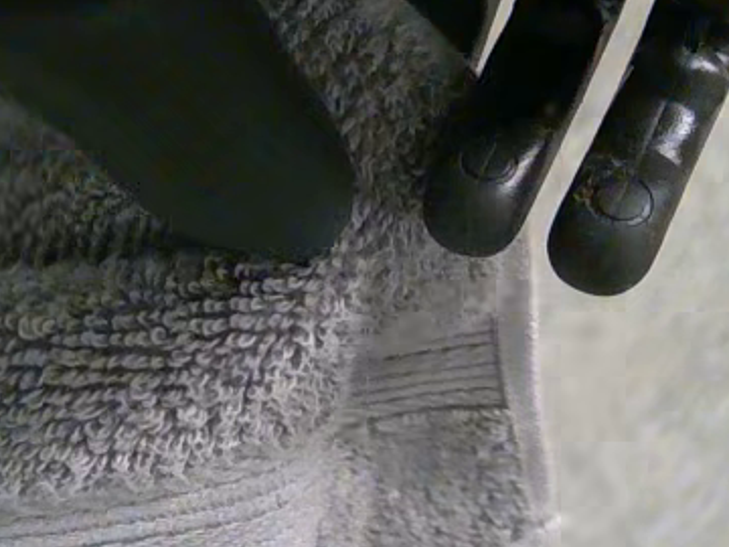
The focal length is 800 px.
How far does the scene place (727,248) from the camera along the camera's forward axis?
2.101ft

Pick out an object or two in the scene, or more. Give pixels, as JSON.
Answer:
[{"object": "towel", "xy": [126, 420]}]

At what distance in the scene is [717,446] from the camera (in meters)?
0.634

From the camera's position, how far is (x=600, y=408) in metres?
0.662

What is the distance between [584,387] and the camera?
66.7 centimetres

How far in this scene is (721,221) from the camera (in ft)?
2.108

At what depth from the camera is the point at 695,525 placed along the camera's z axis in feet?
2.085

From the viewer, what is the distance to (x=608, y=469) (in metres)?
0.658
